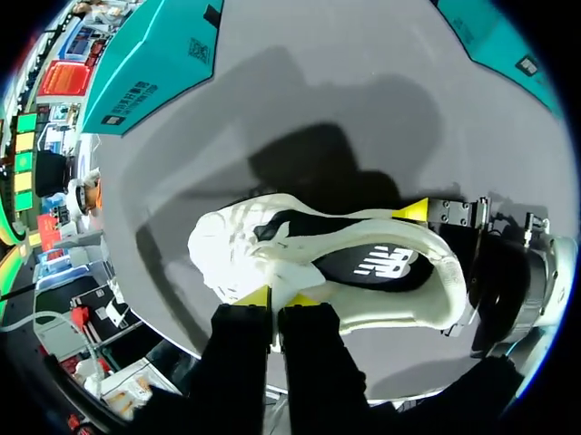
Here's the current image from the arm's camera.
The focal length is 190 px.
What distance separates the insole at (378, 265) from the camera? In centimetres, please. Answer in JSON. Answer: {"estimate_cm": 15.5}
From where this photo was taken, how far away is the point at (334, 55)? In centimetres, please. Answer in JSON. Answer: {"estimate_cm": 16.6}
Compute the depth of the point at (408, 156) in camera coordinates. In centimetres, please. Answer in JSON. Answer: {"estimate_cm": 16.5}
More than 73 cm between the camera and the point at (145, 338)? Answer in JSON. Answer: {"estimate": true}
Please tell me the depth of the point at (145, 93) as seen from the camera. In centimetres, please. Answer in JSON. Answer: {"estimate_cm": 21.7}
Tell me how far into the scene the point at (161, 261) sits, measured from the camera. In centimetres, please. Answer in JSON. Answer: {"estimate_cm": 34.5}
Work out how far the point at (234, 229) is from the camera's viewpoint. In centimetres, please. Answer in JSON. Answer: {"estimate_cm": 17.5}
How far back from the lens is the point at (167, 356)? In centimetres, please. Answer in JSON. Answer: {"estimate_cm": 82.6}
